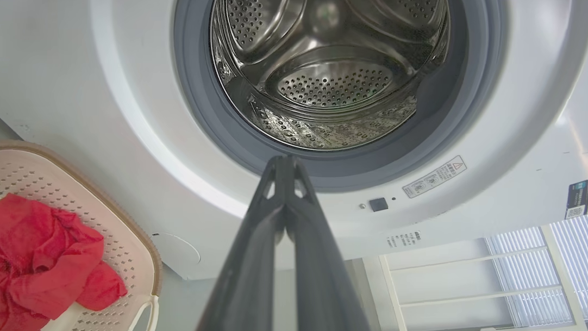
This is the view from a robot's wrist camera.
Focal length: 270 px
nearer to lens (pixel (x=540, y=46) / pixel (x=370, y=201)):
pixel (x=540, y=46)
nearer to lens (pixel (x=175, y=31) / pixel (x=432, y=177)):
pixel (x=175, y=31)
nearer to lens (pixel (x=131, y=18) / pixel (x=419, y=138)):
pixel (x=131, y=18)
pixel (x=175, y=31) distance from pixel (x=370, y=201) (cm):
33.7
